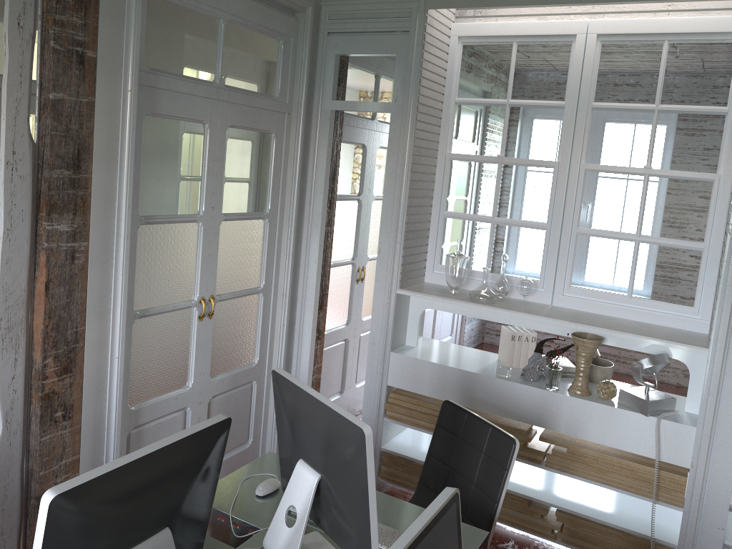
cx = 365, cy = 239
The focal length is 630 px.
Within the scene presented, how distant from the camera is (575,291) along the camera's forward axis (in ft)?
10.7

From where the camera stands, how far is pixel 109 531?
4.07 ft

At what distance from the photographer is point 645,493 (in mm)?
2849

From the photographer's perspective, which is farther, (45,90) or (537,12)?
(537,12)

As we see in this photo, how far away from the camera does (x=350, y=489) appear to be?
1.60 meters

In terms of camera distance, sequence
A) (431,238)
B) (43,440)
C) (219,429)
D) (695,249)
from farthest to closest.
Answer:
(431,238) → (695,249) → (43,440) → (219,429)

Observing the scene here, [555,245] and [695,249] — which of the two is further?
[555,245]

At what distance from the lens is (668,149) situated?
9.98 feet

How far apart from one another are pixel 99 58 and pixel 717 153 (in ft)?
8.87

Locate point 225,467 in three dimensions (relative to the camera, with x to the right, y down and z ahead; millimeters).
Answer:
(-756, 1228, 3408)

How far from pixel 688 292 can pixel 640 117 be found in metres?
0.87

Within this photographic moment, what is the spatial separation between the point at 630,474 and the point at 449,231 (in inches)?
59.6

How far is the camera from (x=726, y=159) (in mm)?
2904

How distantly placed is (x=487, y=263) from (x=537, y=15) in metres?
1.35

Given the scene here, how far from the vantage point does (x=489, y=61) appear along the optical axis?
136 inches

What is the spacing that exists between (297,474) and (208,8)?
2.07 meters

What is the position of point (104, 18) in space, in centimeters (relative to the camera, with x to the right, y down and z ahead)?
(-96, -82, 234)

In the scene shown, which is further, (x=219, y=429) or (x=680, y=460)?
(x=680, y=460)

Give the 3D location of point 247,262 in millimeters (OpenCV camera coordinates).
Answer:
(-628, 125, 3360)

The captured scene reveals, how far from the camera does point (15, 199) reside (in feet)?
7.15

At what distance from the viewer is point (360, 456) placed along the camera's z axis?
1.55m

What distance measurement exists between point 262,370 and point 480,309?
1292 millimetres

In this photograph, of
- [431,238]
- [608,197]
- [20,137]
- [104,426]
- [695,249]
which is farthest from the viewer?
[431,238]
